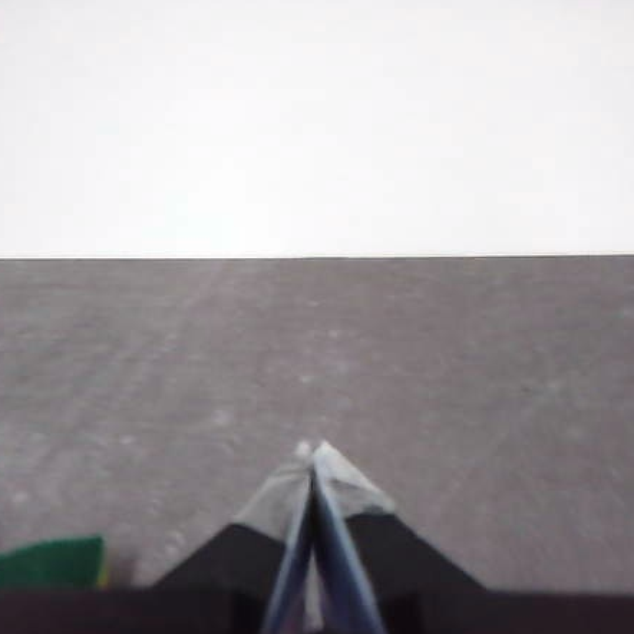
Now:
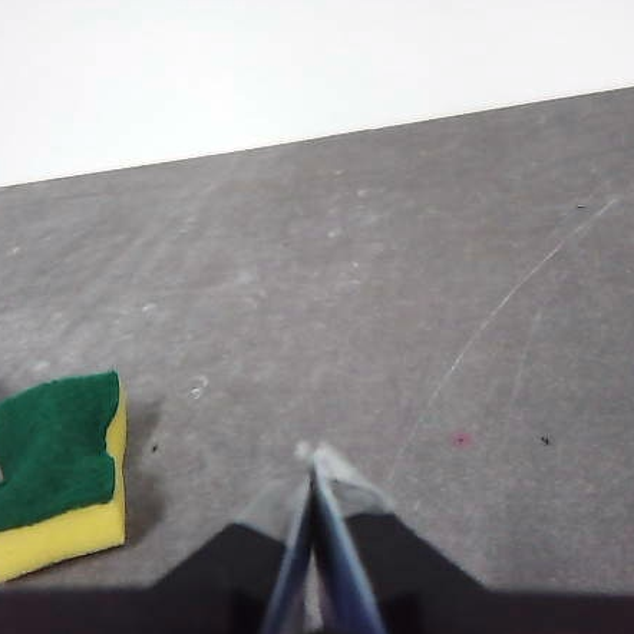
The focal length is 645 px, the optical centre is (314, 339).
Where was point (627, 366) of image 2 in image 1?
[555, 580]
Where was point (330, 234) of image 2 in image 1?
[303, 379]
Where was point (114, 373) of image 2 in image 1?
[99, 538]
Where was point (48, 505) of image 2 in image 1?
out of view
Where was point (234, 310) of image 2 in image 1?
[210, 457]
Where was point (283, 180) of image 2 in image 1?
[261, 303]
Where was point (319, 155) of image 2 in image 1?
[295, 279]
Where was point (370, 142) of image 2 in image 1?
[344, 273]
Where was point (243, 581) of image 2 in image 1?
on the gripper
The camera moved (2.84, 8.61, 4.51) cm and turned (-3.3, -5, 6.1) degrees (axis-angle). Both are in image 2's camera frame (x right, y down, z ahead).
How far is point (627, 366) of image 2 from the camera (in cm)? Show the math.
In image 1: (555, 580)
Lens distortion: small
Without the rotation = (555, 580) rotated by (3.3, 5, -6.1) degrees = (639, 517)
Disparity in y = 517 − 366 = 151 px
Pixels from centre = 517 − 339 = 178 px
Depth = (focal length × move down − pixels from centre × move ahead) / disparity = (645 × 8.61 − 178 × 4.51) / 151 = (5553.45 − 802.78) / 151 = 4750.67 / 151 = 31.5 cm
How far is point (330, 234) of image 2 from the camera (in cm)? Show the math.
In image 1: (303, 379)
Lens distortion: small
Without the rotation = (303, 379) rotated by (3.3, 5, -6.1) degrees = (362, 340)
Disparity in y = 340 − 234 = 106 px
Pixels from centre = 340 − 339 = 1 px
Depth = (focal length × move down − pixels from centre × move ahead) / disparity = (645 × 8.61 − 1 × 4.51) / 106 = (5553.45 − 4.51) / 106 = 5548.94 / 106 = 52.3 cm
